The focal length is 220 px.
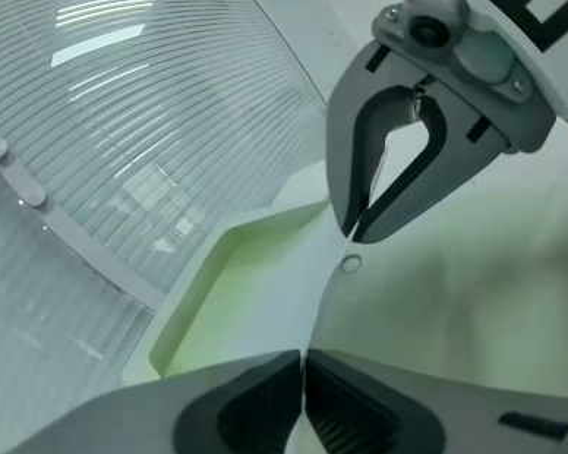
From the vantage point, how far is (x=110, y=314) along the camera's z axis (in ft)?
0.861

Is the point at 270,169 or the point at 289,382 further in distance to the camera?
the point at 270,169

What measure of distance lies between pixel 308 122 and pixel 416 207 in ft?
2.647

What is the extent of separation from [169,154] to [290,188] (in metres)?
0.285

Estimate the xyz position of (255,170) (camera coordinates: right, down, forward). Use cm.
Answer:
(-7.2, -14.1, 54.8)

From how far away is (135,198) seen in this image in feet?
1.080

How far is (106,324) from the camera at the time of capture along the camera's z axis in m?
0.254

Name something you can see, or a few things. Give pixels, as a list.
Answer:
- paper (278, 295)

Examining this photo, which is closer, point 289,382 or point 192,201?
point 289,382

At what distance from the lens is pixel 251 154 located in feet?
1.804

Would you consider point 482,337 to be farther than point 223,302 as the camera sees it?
No

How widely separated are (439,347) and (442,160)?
0.126 metres

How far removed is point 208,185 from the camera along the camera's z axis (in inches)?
17.35

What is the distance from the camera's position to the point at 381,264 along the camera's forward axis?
204 mm

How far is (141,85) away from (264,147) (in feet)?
1.074

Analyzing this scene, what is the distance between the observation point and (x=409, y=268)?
183 mm

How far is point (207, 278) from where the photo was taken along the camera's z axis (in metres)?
0.313

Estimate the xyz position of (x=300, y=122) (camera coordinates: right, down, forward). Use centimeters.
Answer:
(5.7, -38.1, 76.7)
